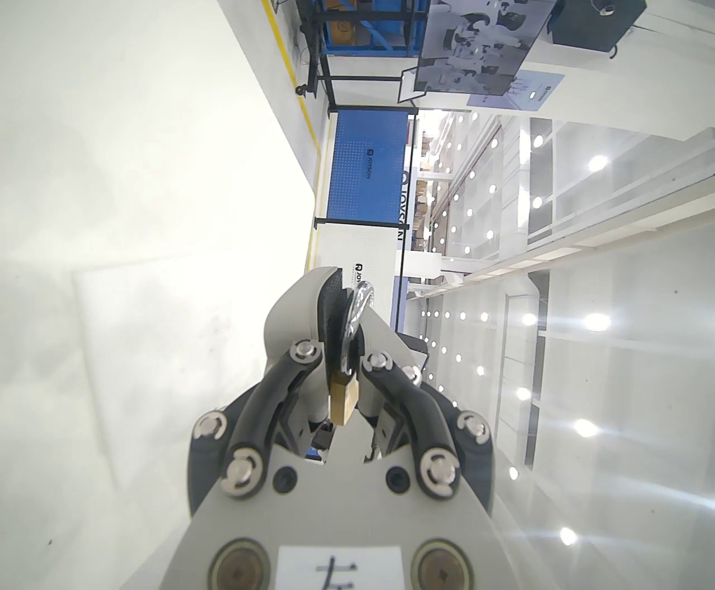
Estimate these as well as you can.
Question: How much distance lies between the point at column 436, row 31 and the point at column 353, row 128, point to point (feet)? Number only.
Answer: 5.1

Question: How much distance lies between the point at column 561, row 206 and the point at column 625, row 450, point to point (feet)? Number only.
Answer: 13.6

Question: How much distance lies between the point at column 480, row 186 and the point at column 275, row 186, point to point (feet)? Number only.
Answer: 23.2

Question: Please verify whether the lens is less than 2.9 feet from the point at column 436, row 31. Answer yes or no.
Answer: No

